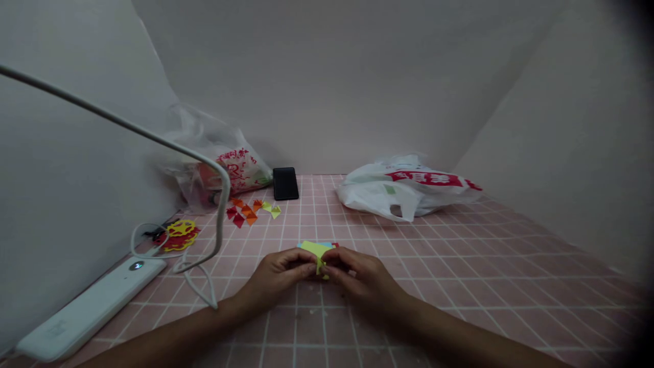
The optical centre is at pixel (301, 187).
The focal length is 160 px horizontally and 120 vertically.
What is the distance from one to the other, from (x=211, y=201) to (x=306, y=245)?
31.1cm

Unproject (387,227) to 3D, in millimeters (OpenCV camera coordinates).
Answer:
(210, 130, 391)

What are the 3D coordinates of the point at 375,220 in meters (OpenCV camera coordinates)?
(0.190, 0.114, 0.412)

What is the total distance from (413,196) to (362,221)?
14.1cm

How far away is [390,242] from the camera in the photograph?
1.142 ft

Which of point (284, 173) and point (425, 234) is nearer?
point (425, 234)

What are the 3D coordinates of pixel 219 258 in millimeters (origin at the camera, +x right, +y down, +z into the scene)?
(-169, 192, 323)

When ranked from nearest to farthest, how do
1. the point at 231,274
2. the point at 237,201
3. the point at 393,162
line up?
1. the point at 231,274
2. the point at 237,201
3. the point at 393,162

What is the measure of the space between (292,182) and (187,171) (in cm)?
29.0

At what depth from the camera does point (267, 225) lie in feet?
1.325

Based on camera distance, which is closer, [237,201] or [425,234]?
[425,234]

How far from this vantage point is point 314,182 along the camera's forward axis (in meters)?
0.595

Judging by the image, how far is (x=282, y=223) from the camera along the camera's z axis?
0.410 m

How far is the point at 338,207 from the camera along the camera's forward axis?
18.04 inches

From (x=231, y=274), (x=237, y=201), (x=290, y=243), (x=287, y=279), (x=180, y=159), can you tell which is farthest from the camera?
(x=237, y=201)

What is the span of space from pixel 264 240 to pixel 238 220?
0.359 ft

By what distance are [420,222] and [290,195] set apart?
35.9cm

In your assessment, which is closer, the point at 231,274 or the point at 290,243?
the point at 231,274

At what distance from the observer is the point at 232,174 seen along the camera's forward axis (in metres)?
0.420

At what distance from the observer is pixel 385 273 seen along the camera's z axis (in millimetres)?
202

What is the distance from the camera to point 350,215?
429 millimetres

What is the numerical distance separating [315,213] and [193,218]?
33.6 cm

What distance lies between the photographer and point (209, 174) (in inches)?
16.22
